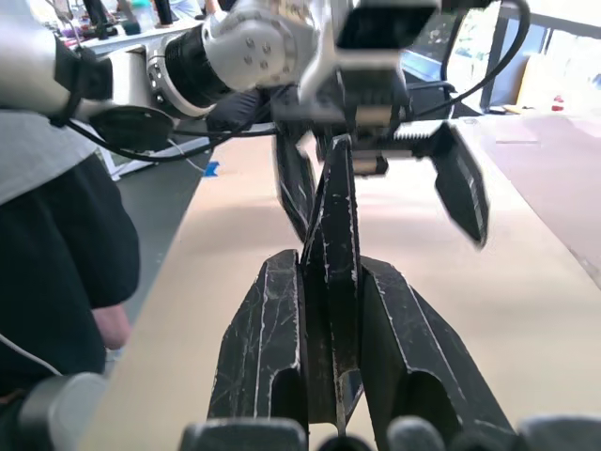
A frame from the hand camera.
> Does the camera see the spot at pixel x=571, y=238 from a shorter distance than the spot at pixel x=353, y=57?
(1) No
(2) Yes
1
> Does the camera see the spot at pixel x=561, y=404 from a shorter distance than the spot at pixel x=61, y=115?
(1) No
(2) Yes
2
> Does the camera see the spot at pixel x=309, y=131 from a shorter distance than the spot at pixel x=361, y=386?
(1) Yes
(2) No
2
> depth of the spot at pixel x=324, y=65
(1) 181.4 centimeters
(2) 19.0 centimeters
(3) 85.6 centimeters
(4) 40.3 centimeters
2
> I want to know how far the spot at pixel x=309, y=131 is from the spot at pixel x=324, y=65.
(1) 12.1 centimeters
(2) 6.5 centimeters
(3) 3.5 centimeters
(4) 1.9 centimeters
3
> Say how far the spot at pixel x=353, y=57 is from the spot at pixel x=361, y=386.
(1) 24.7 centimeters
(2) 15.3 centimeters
2
